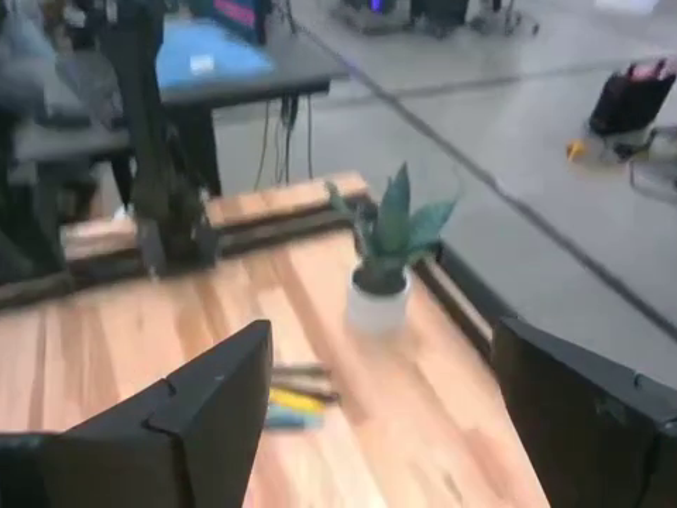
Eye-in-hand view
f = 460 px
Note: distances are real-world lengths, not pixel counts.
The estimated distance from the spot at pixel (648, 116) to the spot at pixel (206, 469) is 414.4 centimetres.
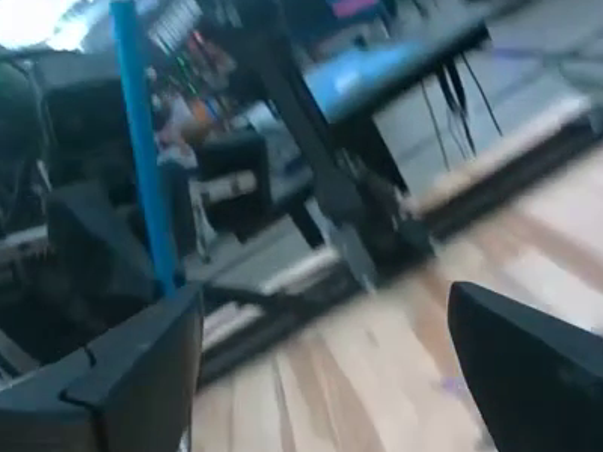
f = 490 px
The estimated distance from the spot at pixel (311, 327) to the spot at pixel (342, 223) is 15.6 centimetres.
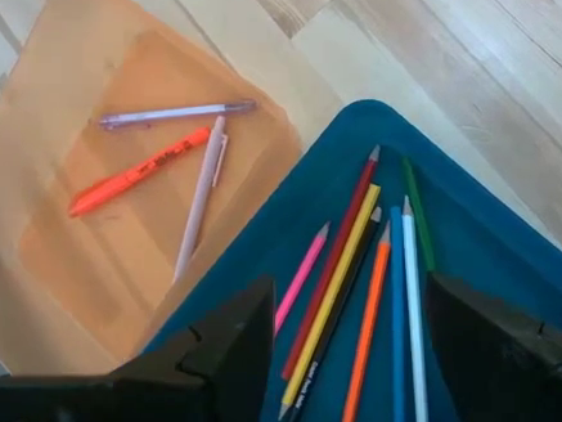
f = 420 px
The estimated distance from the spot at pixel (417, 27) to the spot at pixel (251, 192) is 15.7 centimetres.
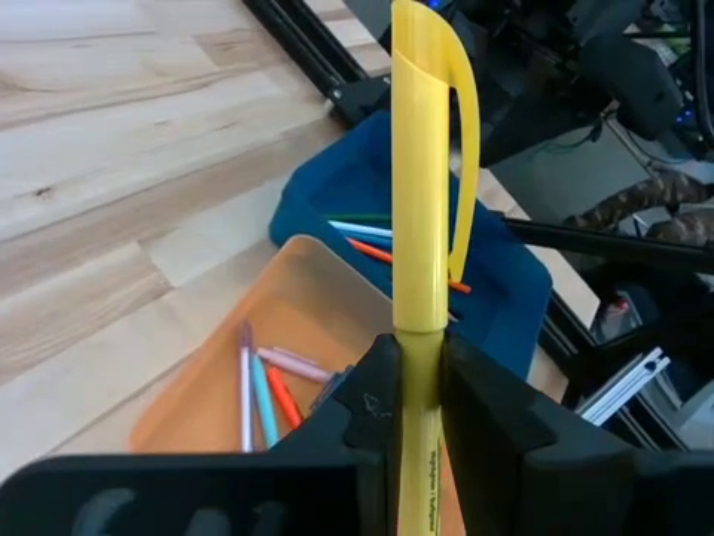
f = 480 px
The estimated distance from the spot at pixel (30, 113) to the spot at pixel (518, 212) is 55.8 centimetres.
